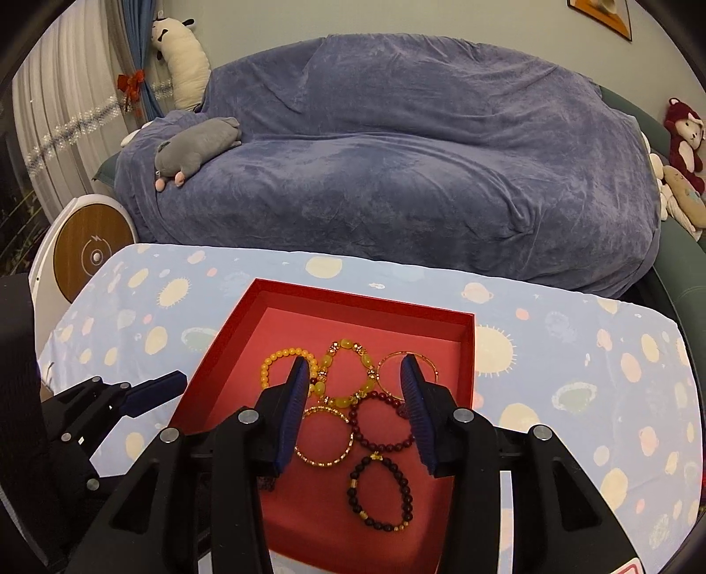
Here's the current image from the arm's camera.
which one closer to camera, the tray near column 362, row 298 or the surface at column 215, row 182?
Depth-wise, of the tray near column 362, row 298 and the surface at column 215, row 182, the nearer is the tray near column 362, row 298.
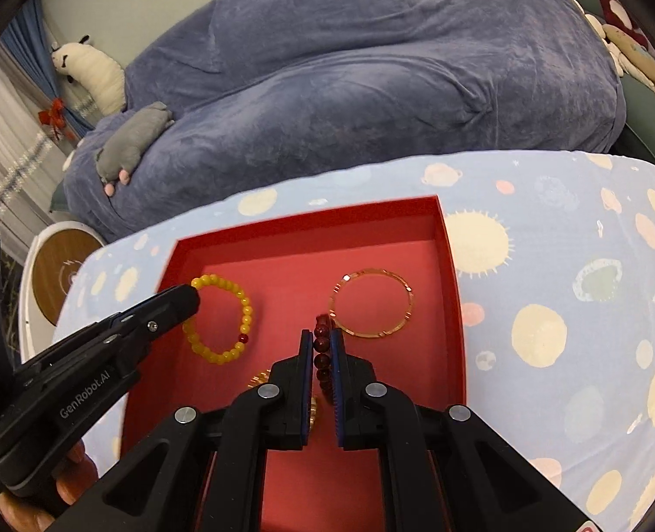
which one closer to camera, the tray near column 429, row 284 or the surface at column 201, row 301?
Depth-wise, of the tray near column 429, row 284 and the surface at column 201, row 301, the nearer is the tray near column 429, row 284.
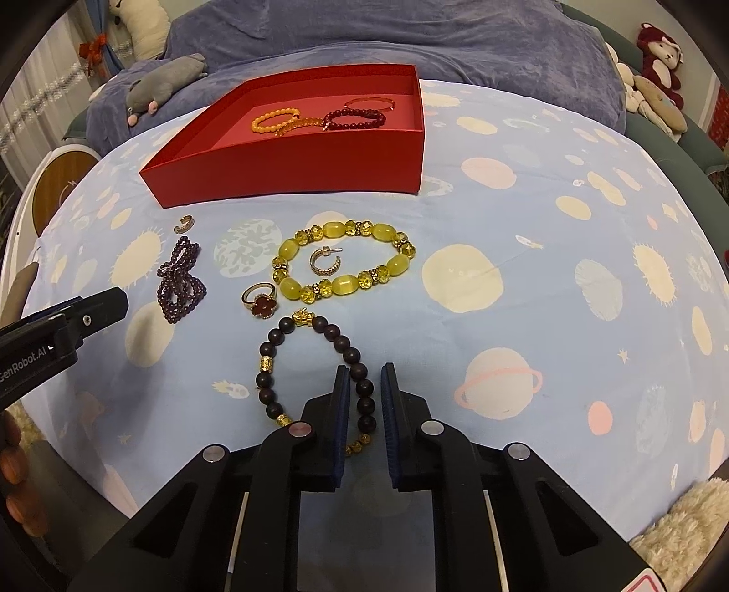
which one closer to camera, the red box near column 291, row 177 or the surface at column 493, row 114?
Depth-wise, of the red box near column 291, row 177 and the surface at column 493, row 114, the nearer is the red box near column 291, row 177.
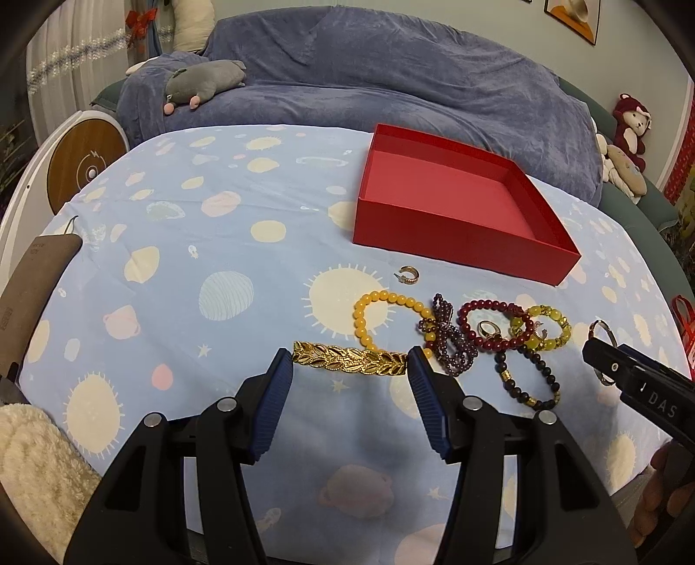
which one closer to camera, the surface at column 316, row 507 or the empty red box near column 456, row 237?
Depth-wise, of the surface at column 316, row 507 and the empty red box near column 456, row 237, the nearer is the surface at column 316, row 507.
